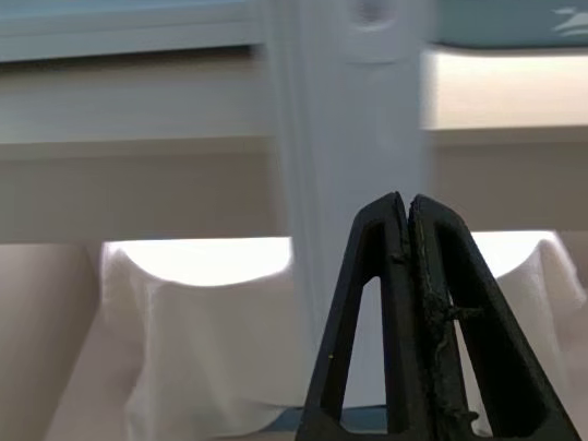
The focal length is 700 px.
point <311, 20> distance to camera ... 19.8 cm
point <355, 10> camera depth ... 19.5 cm
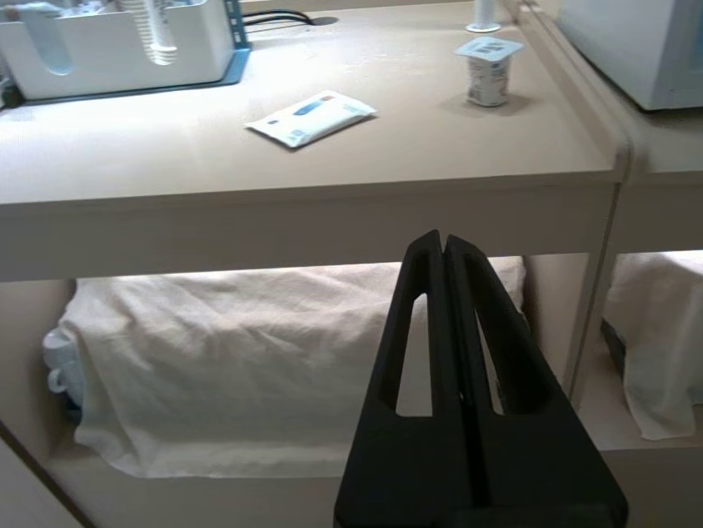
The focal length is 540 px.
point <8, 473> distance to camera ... 88.6 cm
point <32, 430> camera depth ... 88.1 cm
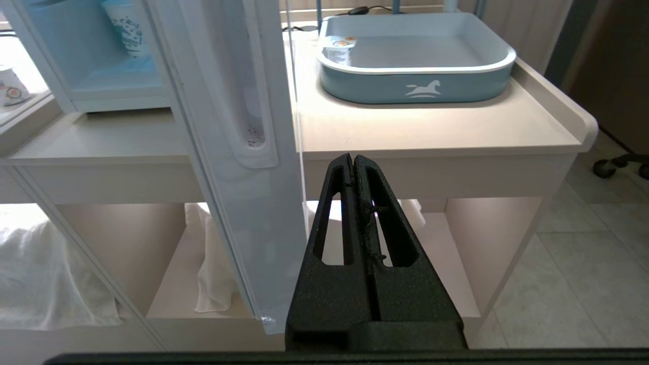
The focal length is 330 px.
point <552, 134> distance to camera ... 46.8 cm
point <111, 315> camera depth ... 80.7 cm
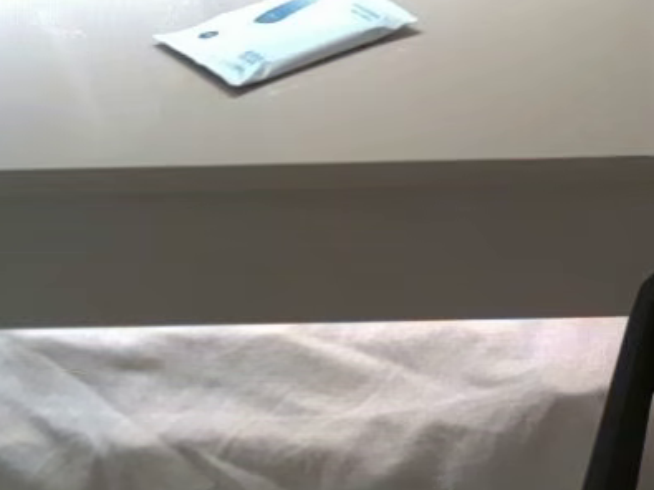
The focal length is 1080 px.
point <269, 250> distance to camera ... 57.8 cm
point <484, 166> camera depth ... 52.5 cm
